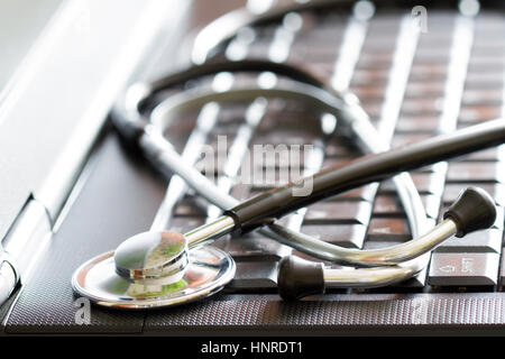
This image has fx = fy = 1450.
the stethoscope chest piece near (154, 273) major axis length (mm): 43
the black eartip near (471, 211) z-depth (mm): 387
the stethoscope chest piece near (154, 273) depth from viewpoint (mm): 374
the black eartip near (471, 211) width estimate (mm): 12
